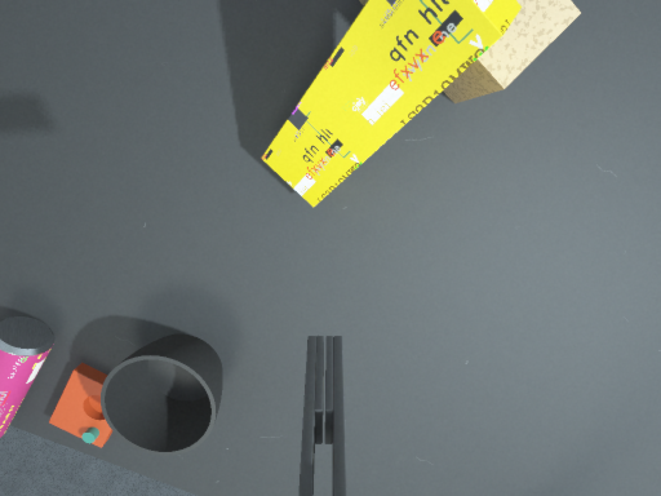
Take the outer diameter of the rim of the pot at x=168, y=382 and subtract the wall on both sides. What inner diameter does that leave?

0.097 metres

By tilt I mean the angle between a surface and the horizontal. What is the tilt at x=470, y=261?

0°

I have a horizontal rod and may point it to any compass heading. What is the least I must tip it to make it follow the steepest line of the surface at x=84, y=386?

0°

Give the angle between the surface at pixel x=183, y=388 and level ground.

0°

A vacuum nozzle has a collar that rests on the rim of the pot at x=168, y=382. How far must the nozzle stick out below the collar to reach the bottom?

0.061 metres

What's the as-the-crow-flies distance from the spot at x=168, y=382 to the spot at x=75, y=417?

0.105 metres

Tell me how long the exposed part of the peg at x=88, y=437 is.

0.009 metres

